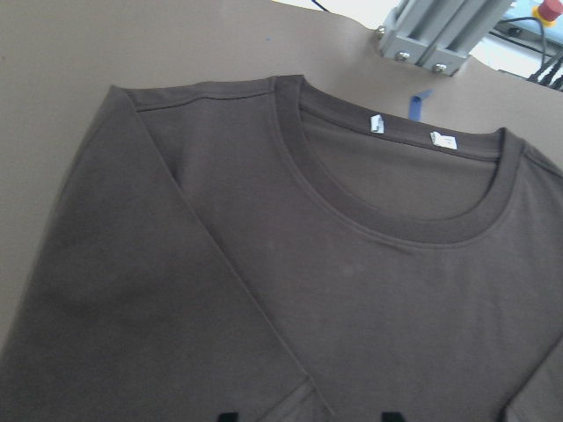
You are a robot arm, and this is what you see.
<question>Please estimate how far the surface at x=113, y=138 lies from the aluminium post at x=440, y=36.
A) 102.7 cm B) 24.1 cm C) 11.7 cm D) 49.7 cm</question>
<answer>B</answer>
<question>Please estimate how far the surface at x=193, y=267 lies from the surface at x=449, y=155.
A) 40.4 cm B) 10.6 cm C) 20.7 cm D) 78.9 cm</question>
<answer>C</answer>
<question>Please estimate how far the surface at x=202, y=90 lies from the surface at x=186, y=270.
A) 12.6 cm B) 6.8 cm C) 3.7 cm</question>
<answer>A</answer>
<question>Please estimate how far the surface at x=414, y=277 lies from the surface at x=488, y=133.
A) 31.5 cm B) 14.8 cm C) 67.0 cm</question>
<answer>B</answer>
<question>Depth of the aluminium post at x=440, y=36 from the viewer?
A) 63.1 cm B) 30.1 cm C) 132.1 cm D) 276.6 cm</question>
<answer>B</answer>
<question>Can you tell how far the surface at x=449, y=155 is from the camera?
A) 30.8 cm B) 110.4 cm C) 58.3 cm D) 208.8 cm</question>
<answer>A</answer>
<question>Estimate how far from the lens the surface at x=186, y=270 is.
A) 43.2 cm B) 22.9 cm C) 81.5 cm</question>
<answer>B</answer>
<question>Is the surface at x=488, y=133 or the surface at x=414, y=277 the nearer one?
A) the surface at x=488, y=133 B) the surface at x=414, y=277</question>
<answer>B</answer>
